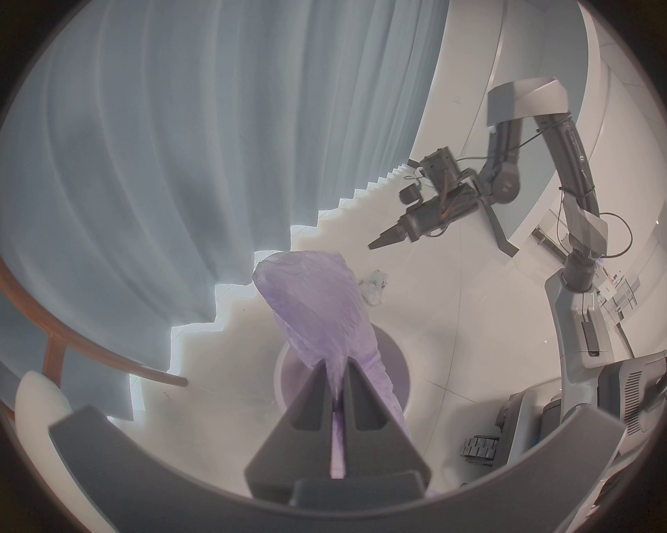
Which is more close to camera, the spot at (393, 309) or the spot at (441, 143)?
The spot at (393, 309)
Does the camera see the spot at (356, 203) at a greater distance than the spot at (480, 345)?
Yes
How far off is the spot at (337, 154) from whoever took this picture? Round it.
Roughly 27 in
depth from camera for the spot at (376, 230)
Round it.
Roughly 36 in
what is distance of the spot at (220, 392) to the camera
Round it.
Roughly 14 in
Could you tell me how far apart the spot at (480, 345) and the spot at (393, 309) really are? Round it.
Roughly 16 in
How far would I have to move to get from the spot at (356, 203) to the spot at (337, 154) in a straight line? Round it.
Roughly 16 in
